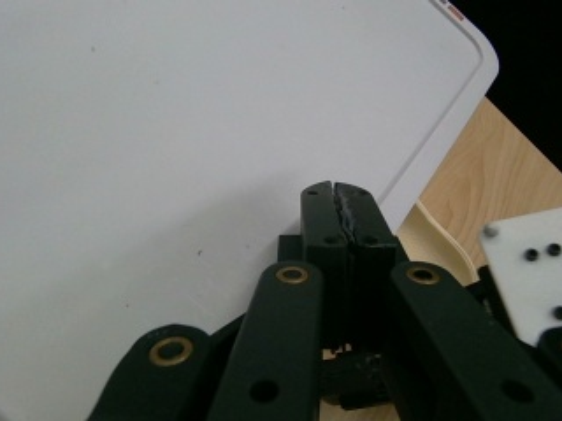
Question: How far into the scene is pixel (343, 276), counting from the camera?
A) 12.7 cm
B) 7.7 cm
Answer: B

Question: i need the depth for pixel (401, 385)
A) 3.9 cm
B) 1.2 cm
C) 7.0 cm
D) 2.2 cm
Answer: C

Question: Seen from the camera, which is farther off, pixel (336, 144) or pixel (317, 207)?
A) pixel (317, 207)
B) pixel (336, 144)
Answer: B

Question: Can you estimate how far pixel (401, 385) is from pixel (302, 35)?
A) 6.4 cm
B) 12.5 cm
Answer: B

